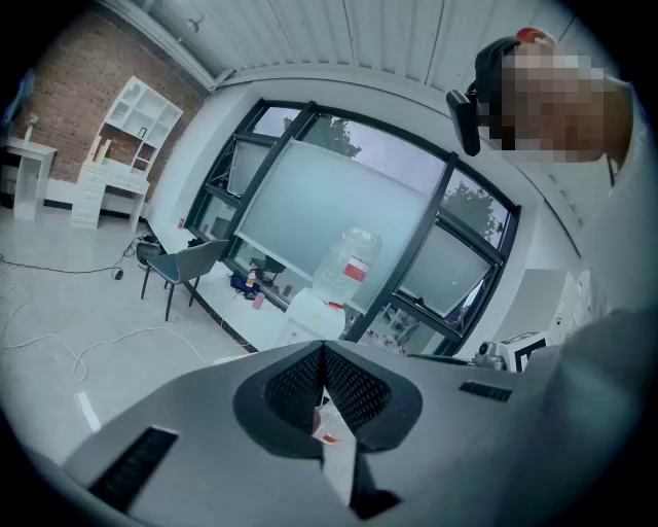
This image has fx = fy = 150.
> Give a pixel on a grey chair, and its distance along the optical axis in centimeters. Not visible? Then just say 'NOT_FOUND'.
(186, 264), 82.4 cm
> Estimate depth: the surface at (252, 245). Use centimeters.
159.2 cm
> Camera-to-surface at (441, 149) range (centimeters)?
115.9 cm
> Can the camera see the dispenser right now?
Yes
